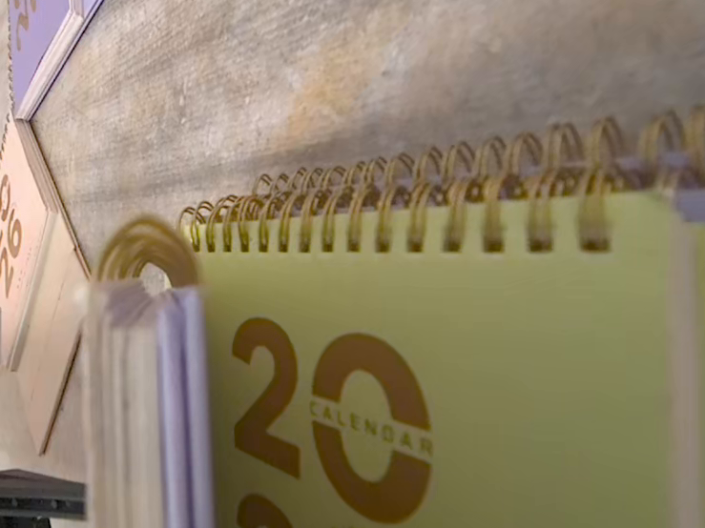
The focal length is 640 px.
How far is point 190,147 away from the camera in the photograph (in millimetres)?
277

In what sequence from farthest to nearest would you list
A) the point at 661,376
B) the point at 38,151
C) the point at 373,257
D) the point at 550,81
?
1. the point at 38,151
2. the point at 550,81
3. the point at 373,257
4. the point at 661,376

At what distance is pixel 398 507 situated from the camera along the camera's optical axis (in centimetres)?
13.8

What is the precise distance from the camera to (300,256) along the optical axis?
0.161 metres

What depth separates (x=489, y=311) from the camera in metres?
0.124

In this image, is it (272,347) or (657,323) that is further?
(272,347)

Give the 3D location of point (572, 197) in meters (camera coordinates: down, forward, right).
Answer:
(-0.010, 0.115, 0.032)

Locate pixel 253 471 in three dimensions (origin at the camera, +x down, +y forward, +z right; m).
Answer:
(0.051, 0.173, -0.027)

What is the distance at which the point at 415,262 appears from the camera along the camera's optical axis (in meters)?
0.136

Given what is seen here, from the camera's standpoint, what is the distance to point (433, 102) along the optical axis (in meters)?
0.186

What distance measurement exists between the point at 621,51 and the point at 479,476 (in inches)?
3.42

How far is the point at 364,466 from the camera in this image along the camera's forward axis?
0.144 metres

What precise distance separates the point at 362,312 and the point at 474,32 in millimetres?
77

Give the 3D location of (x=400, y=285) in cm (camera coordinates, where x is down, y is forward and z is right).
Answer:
(0.4, 13.8, 0.8)

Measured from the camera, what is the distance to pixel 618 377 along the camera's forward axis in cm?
10.9

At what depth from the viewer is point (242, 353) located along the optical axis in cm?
17.7

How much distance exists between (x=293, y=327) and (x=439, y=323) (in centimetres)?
4.3

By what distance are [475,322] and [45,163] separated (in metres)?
0.399

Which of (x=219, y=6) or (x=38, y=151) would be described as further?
(x=38, y=151)

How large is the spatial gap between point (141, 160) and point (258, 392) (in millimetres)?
181

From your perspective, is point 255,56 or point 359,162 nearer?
point 359,162

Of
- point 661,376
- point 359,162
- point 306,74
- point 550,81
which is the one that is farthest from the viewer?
point 306,74
